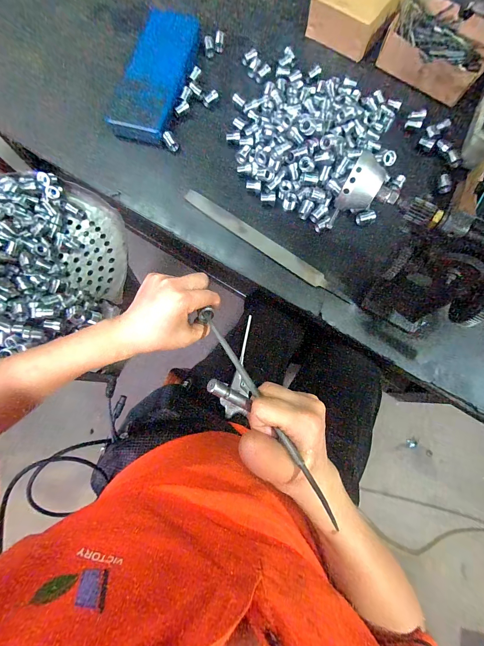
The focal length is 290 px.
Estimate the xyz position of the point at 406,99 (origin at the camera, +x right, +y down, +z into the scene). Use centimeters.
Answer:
(28.3, -38.5, 49.6)

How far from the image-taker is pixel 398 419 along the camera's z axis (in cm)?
92.1

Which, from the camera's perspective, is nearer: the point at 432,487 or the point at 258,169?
the point at 258,169

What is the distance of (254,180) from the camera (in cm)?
45.1

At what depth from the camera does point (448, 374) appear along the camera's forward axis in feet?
1.321

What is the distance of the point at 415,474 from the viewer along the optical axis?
35.85 inches

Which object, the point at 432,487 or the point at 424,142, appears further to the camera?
the point at 432,487

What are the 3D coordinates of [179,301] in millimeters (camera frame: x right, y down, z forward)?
(-63, -21, 288)

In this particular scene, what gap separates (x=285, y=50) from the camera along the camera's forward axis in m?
0.519

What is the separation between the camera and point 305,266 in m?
0.427

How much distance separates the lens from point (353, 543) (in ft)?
0.887

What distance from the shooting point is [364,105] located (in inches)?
19.10

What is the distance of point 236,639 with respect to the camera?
17.1cm

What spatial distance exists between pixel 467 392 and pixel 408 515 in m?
0.721

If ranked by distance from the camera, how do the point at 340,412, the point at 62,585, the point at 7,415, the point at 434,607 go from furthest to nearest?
the point at 434,607, the point at 340,412, the point at 7,415, the point at 62,585

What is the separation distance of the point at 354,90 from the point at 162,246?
42.8 cm

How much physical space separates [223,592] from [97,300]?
417 millimetres

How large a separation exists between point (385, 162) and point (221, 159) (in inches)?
10.20

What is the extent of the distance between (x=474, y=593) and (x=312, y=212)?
123.3 cm

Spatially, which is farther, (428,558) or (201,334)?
(428,558)

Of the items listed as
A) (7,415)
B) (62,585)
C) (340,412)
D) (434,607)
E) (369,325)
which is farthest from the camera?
(434,607)

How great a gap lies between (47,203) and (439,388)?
0.691 m

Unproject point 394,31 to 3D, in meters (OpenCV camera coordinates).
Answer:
(0.253, -0.482, 0.478)
